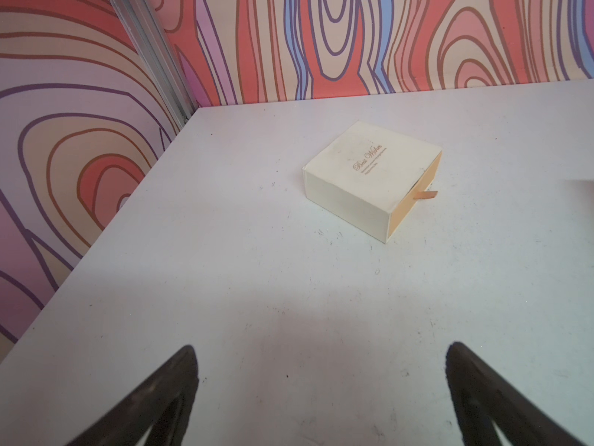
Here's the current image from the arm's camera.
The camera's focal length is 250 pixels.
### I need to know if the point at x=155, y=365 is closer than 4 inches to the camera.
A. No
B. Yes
A

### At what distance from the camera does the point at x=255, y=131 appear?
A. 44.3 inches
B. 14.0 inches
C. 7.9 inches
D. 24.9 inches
B

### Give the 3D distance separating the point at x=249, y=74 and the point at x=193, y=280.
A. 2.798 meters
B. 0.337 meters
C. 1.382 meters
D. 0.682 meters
B

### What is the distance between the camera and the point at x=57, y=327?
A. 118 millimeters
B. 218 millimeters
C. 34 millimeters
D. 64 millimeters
B

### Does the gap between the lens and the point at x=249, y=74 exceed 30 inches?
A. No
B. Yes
A

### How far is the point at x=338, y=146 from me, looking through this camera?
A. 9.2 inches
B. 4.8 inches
A

